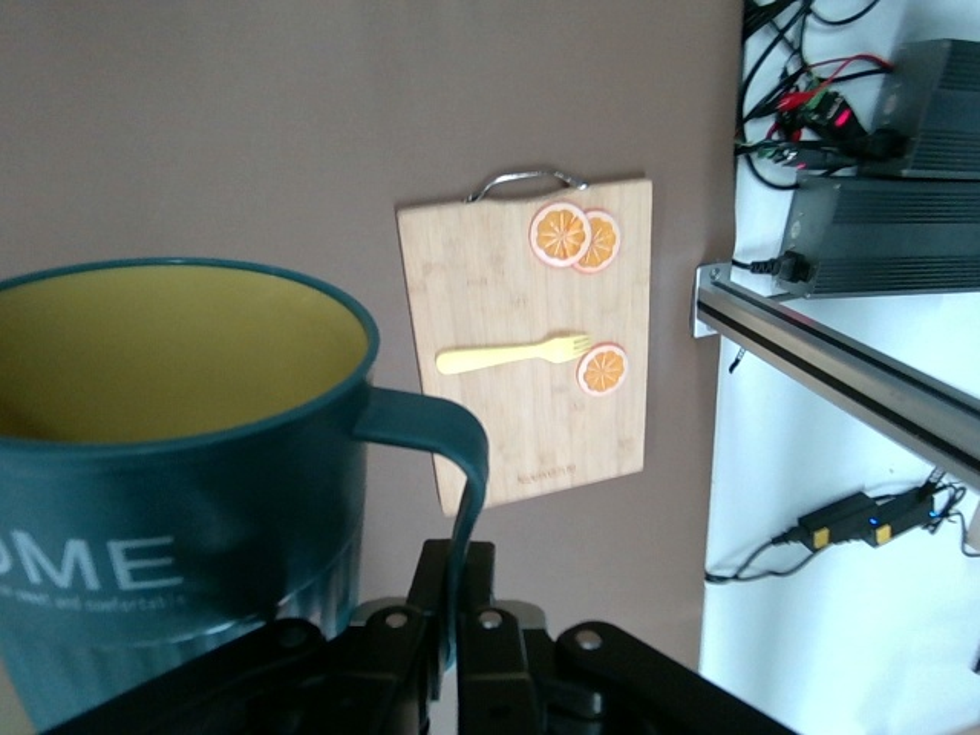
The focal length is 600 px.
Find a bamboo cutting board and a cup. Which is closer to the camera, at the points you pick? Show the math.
Bamboo cutting board: at (481, 290), depth ≈ 55.1 cm
Cup: at (192, 406), depth ≈ 14.6 cm
Comparison: 14.6 < 55.1
Answer: cup
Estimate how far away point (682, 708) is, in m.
0.093
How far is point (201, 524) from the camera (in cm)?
8.9
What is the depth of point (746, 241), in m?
0.628
